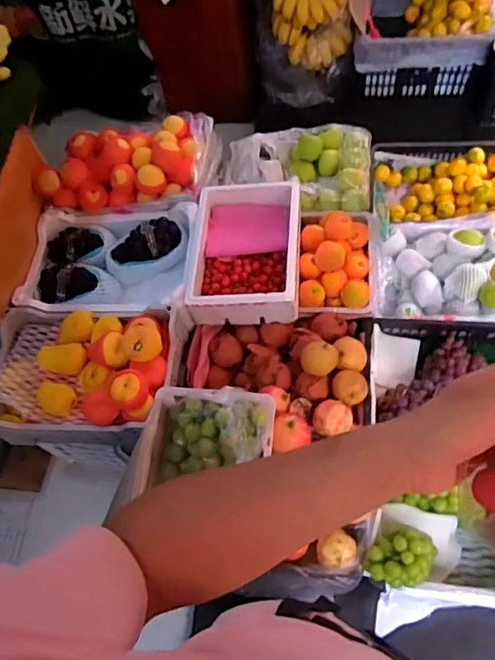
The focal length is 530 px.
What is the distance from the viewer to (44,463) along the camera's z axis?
5.931ft

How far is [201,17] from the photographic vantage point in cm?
210.5

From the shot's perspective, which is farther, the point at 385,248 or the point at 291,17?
the point at 291,17

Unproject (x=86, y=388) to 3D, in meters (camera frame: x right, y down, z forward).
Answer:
(-0.434, 0.159, 1.407)

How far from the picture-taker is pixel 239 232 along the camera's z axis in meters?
1.644

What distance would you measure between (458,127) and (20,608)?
96.14 inches

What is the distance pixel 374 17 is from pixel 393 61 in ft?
0.892

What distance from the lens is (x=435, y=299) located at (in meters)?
1.569

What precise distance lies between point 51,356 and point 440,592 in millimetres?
1150

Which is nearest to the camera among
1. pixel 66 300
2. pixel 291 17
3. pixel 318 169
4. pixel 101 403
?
pixel 101 403

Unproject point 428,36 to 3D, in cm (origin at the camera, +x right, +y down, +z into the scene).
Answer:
(71.5, -116.0, 214.5)

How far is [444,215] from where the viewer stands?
1.779 m

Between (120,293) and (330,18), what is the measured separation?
1361mm

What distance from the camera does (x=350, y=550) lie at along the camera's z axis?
1222 mm

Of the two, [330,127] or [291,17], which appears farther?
[291,17]

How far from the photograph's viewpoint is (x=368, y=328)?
1480mm

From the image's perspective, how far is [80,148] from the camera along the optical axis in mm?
1799

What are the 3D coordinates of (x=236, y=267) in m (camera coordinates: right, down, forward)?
(-0.034, -0.184, 1.573)

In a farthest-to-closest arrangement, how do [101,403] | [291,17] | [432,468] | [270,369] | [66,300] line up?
1. [291,17]
2. [66,300]
3. [270,369]
4. [101,403]
5. [432,468]

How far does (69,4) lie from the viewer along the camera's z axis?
227.9 cm

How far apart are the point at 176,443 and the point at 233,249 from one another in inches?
25.54

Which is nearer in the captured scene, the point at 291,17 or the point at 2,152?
the point at 2,152

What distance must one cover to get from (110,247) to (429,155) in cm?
115.3
